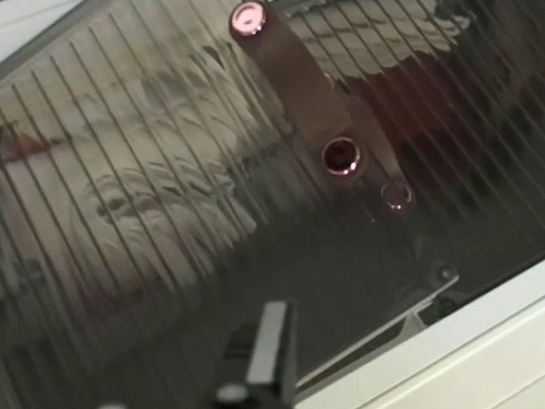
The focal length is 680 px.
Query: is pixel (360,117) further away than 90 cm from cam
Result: nope
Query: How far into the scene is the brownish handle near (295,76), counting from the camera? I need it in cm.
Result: around 38.5 cm
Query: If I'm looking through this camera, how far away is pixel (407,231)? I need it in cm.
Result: around 35.7 cm
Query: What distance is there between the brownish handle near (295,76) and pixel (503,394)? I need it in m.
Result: around 0.203 m
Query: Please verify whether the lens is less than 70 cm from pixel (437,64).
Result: yep
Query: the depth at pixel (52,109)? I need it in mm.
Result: around 382 mm
